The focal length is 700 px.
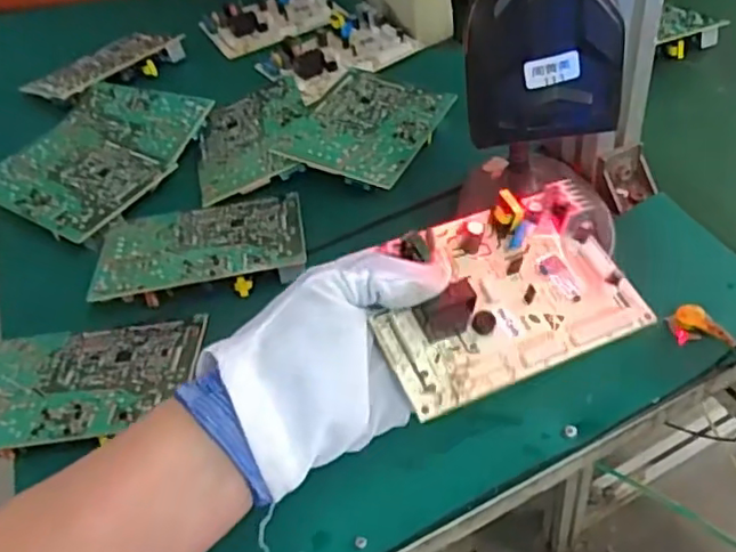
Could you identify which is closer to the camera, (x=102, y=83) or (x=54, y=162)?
(x=54, y=162)

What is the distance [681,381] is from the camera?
0.386m

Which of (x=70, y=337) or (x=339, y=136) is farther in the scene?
(x=339, y=136)

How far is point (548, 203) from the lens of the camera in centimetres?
38.7

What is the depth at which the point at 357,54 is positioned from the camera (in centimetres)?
68.4

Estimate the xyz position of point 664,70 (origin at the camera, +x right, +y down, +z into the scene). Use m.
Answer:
(0.260, -0.181, 0.595)

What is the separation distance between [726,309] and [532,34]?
0.219 metres

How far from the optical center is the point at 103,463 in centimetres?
29.5

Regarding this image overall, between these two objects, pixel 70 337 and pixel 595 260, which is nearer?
pixel 595 260

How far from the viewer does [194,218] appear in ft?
1.726

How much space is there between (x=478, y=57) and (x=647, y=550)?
101.5 cm

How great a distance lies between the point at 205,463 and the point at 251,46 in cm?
53.9

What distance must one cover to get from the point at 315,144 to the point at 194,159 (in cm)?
11.5

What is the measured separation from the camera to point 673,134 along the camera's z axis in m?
0.528

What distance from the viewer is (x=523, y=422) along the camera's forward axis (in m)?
0.384

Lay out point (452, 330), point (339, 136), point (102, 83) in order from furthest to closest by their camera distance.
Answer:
point (102, 83) > point (339, 136) > point (452, 330)

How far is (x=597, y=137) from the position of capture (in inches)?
18.71

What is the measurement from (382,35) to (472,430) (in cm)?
45.5

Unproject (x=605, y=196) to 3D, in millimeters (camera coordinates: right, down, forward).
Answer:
(170, -57, 489)

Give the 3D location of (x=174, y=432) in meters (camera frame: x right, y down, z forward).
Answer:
(-0.080, 0.066, 0.301)

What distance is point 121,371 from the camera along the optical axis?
0.432 m

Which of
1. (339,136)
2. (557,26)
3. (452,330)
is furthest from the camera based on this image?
(339,136)
